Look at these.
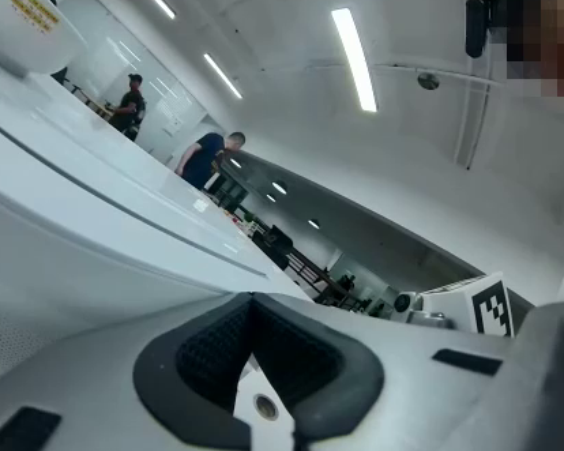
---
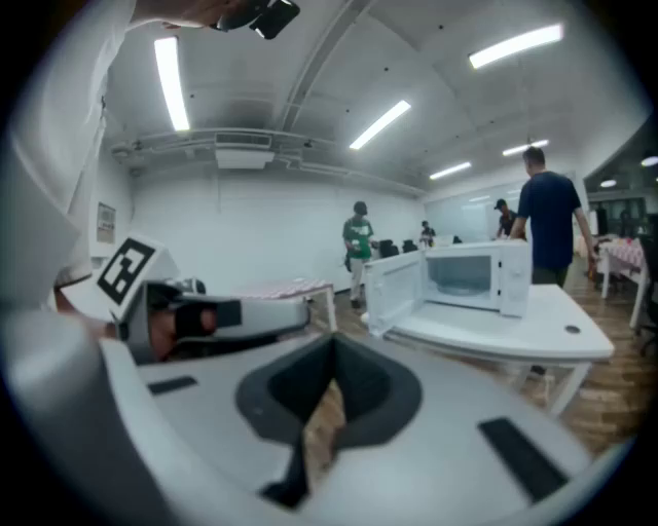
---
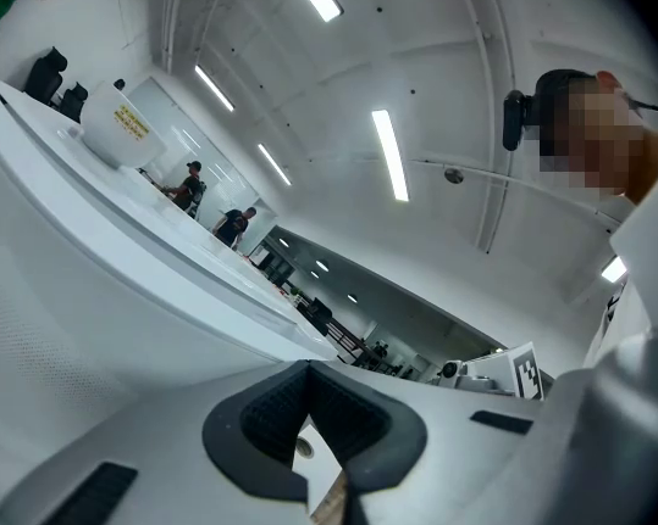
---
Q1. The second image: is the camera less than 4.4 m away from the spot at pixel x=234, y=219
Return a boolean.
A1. True

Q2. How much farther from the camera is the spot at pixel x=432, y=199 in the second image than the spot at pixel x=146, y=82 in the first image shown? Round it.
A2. 1.8 m.

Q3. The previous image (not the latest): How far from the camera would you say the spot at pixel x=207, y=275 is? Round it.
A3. Approximately 2.4 m.

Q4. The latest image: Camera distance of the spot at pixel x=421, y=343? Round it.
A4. Approximately 4.7 m.

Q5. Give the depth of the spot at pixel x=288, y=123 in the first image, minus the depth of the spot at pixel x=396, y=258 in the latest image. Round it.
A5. 0.9 m.

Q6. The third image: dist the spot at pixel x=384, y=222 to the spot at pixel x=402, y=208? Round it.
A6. Approximately 0.5 m.

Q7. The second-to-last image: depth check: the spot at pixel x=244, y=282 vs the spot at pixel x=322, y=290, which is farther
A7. The spot at pixel x=244, y=282.

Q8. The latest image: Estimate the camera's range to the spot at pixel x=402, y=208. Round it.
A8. Approximately 3.8 m.

